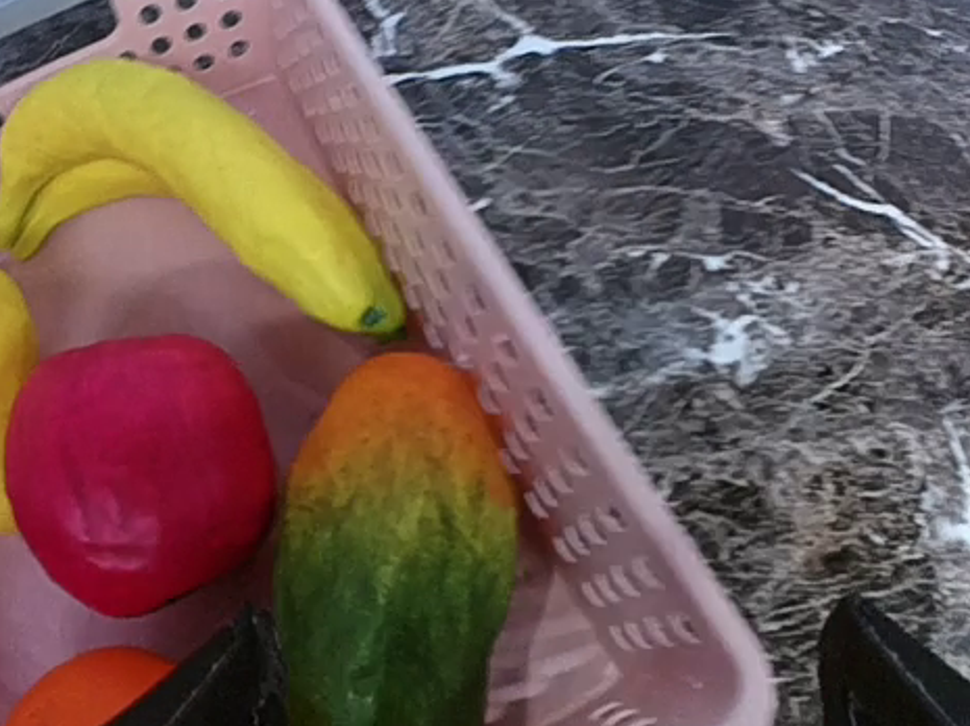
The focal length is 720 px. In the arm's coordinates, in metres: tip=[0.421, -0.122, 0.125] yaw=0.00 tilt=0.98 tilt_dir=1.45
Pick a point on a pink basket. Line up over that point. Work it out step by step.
Pink basket: pixel (628, 662)
Spot straight below the gripper: (504, 652)
Gap right in the image ≈ 0.037 m
Gap up in the image ≈ -0.003 m
Image right, in the arm's axes = (cos(yaw), sin(yaw)) = (cos(0.00), sin(0.00)) = (1.000, 0.000)
Image up, in the arm's axes = (-sin(yaw), cos(yaw)) = (0.000, 1.000)
Move = gap right · image right + gap up · image up = 0.037 · (1.000, 0.000) + (-0.003) · (0.000, 1.000) = (0.037, -0.003) m
Goal = tip + move = (0.421, -0.122) + (0.037, -0.003) = (0.458, -0.125) m
Distance to move = √(0.037² + (-0.003)²) = 0.037 m
Lined up before the move (within 0.02 m)? 0.037 ≥ 0.02, so no
